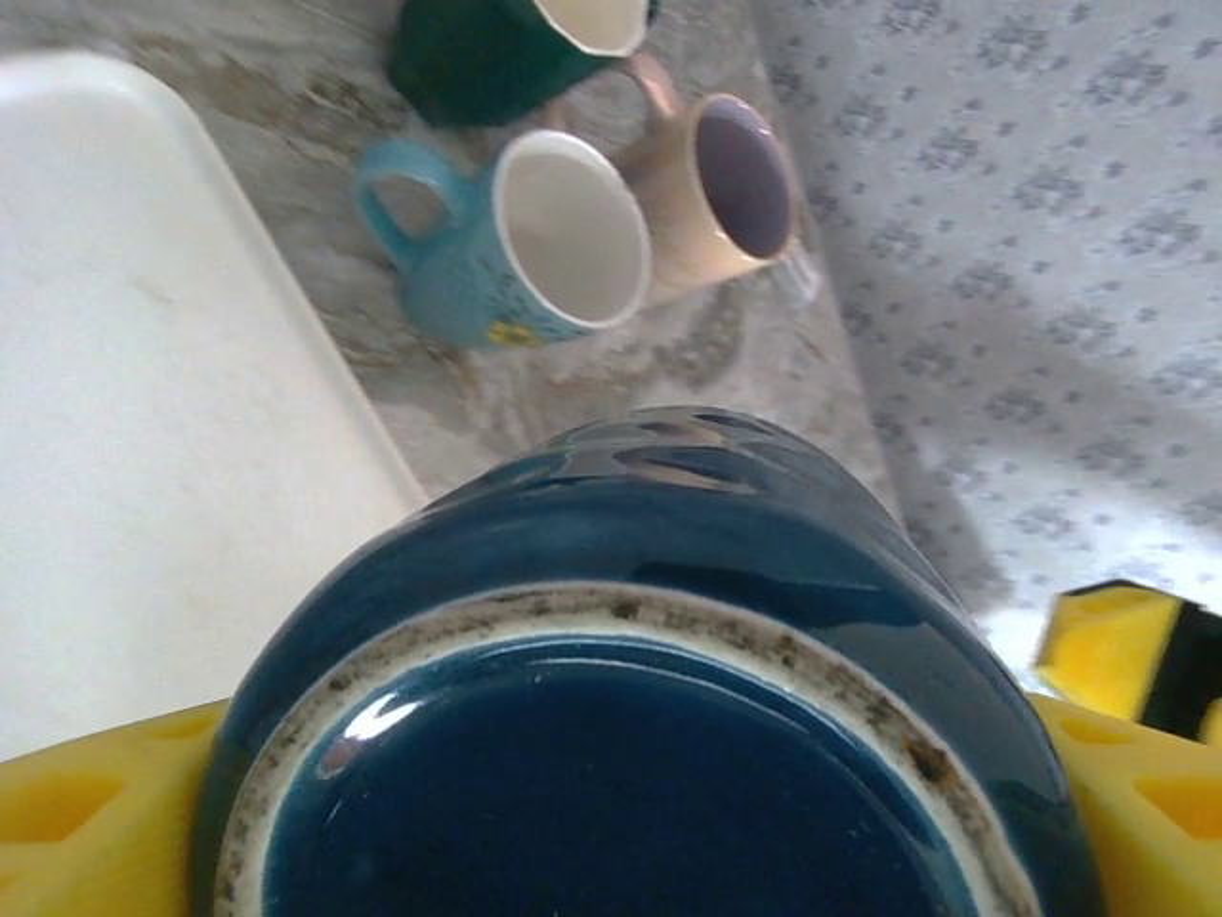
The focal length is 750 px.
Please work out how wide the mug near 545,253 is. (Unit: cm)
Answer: 8 cm.
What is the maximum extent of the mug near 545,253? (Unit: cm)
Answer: 11 cm.
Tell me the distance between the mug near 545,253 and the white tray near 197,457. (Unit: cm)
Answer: 17 cm.
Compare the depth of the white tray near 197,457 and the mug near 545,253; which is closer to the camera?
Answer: The white tray.
